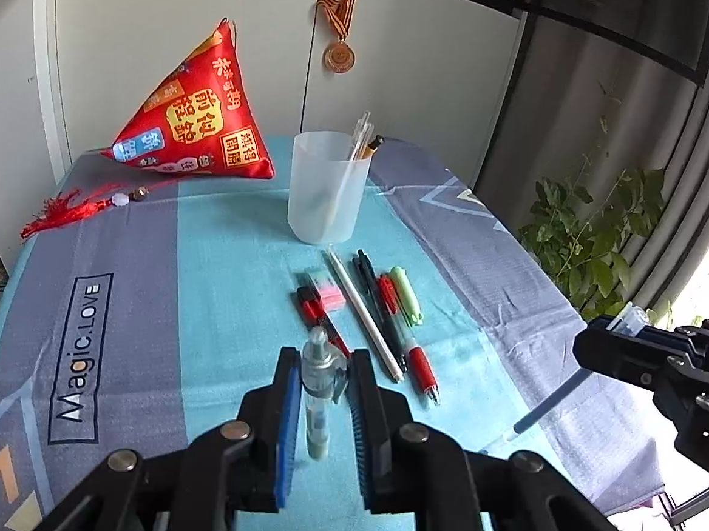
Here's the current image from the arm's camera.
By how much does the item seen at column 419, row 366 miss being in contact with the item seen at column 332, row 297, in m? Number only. 0.036
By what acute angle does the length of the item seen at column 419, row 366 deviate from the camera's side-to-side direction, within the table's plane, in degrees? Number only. 75
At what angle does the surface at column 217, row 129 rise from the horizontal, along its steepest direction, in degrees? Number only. 75
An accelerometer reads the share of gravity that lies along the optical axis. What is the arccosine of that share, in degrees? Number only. 50
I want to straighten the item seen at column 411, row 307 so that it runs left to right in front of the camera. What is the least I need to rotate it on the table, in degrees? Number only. 77
